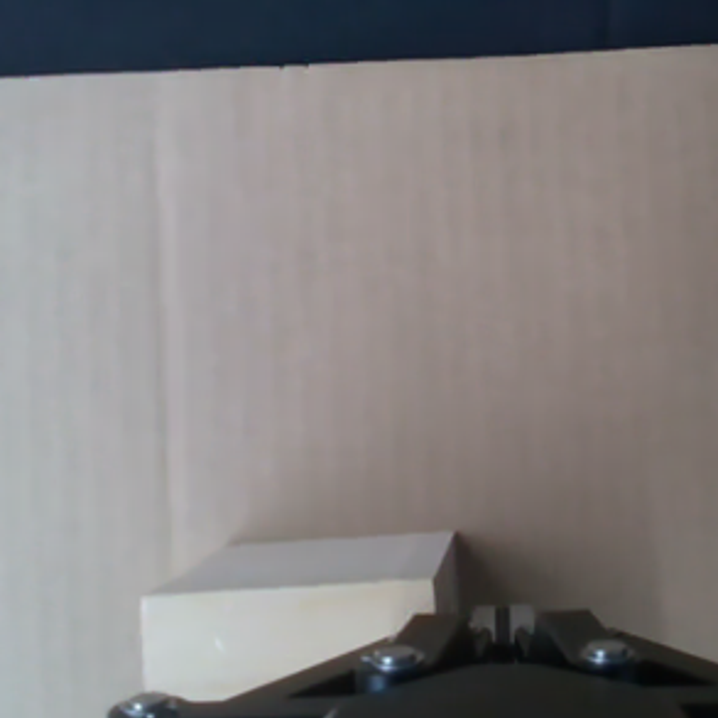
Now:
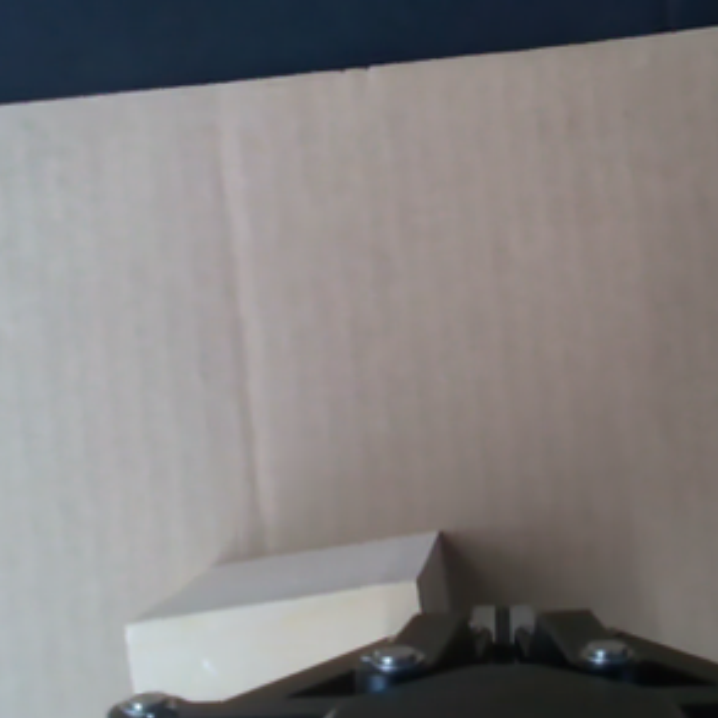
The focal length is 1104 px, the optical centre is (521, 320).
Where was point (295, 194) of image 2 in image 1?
[227, 187]
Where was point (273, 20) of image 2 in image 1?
[217, 14]
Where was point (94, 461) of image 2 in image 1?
[10, 440]
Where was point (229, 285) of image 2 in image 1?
[155, 273]
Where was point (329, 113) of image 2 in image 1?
[266, 109]
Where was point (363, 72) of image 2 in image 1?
[303, 70]
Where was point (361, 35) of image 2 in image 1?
[304, 33]
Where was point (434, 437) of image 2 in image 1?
[350, 437]
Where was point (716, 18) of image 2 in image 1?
[657, 38]
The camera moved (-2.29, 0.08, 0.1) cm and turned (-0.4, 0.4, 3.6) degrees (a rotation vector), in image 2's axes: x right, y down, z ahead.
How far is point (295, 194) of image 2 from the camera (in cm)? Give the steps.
In image 1: (227, 187)
Lens distortion: small
Corrected for the turn = (227, 187) rotated by (0.4, -0.4, -3.6) degrees = (210, 198)
Shift in x = 210 - 295 = -85 px
Pixels from centre = 210 - 521 = -311 px
Depth = (focal length * move right - pixels from centre * move ahead) / shift = (1104 * (-2.29) - (-311) * 0.1) / (-85) = (-2528.16 - (-31.1)) / (-85) = -2497.06 / (-85) = 29.4 cm
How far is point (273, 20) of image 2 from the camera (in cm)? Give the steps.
In image 1: (217, 14)
Lens distortion: small
Corrected for the turn = (217, 14) rotated by (0.4, -0.4, -3.6) degrees = (189, 25)
Shift in x = 189 - 273 = -84 px
Pixels from centre = 189 - 521 = -332 px
Depth = (focal length * move right - pixels from centre * move ahead) / shift = (1104 * (-2.29) - (-332) * 0.1) / (-84) = (-2528.16 - (-33.2)) / (-84) = -2494.96 / (-84) = 29.7 cm
